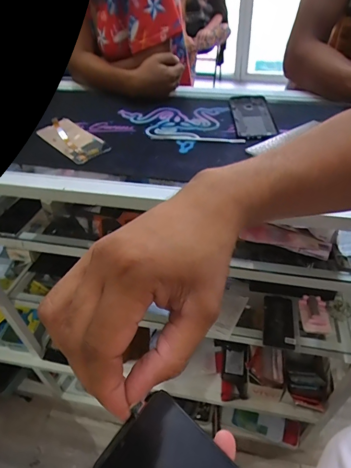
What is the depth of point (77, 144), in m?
0.610
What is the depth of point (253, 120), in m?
0.665
